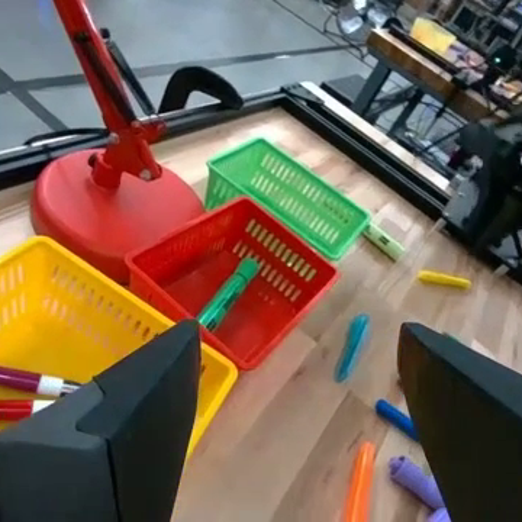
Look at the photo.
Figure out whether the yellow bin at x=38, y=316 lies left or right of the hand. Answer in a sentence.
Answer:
Compared with the jaws, the yellow bin at x=38, y=316 is off to the left.
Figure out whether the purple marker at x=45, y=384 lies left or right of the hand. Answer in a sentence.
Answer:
Compared with the jaws, the purple marker at x=45, y=384 is off to the left.
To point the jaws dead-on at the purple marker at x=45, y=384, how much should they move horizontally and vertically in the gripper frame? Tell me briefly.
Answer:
It's 140 mm left and 105 mm down.
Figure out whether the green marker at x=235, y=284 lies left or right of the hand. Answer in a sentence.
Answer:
Compared with the jaws, the green marker at x=235, y=284 is off to the left.
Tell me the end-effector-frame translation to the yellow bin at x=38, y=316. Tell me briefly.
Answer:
You'd move 162 mm left, 84 mm down and 184 mm forward.
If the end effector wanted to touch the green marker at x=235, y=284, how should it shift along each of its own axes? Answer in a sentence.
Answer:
Move the gripper 36 mm left, 96 mm down and 270 mm forward.
